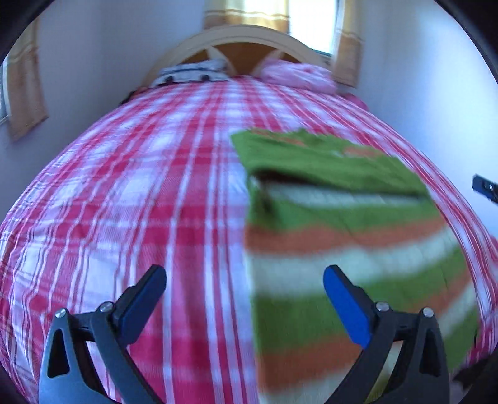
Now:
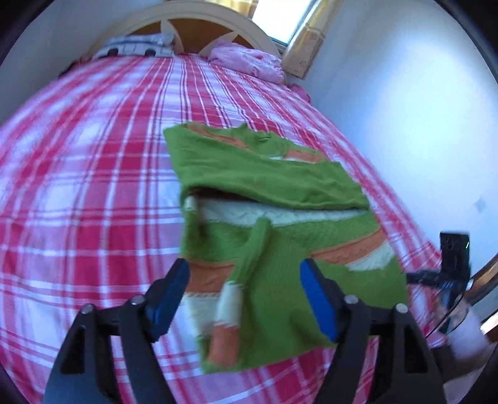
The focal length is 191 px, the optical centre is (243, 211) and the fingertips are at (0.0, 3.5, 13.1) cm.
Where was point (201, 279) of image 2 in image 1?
[263, 242]
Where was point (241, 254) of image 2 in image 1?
[302, 224]
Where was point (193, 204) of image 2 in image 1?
[258, 186]
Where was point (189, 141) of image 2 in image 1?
[252, 141]
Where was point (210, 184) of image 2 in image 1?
[274, 168]
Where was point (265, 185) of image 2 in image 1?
[324, 171]
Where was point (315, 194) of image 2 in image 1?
[373, 181]
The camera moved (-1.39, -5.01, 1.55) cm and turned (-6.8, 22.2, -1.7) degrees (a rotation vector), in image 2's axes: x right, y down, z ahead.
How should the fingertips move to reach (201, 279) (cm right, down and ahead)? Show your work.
In image 1: (263, 242)
Lens distortion: small
Without the rotation = (263, 242) rotated by (6.8, -22.2, 1.7) degrees = (187, 219)
Disparity in y = 219 − 279 = -60 px
Pixels from centre = 219 − 211 = 8 px
Depth = (focal length × move down − pixels from centre × move ahead) / disparity = (191 × (-5.01) − 8 × 1.55) / (-60) = (-956.91 − 12.4) / (-60) = -969.31 / (-60) = 16.2 cm
Right of the camera ≈ -3.8 cm
Down from the camera ≈ 6.1 cm
From the fingertips = (right, down, depth) − fingertips = (-3.8, 6.1, 16.2) − (0.0, 3.5, 13.1) = (-3.8, 2.6, 3.1) cm
Between the fingers? no
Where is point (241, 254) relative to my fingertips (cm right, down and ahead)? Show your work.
In image 1: (302, 224)
Lens distortion: small
Without the rotation = (302, 224) rotated by (6.8, -22.2, 1.7) degrees = (226, 202)
Disparity in y = 202 − 254 = -52 px
Pixels from centre = 202 − 211 = -9 px
Depth = (focal length × move down − pixels from centre × move ahead) / disparity = (191 × (-5.01) − (-9) × 1.55) / (-52) = (-956.91 − (-13.95)) / (-52) = -942.96 / (-52) = 18.1 cm
Right of the camera = (x − centre x) × depth / focal length = (241 − 243) × 18.1 / 191 = -0.2 cm
Down from the camera = (y − centre y) × depth / focal length = (254 − 211) × 18.1 / 191 = 4.1 cm
From the fingertips = (right, down, depth) − fingertips = (-0.2, 4.1, 18.1) − (0.0, 3.5, 13.1) = (-0.2, 0.6, 5.0) cm
Between the fingers? no
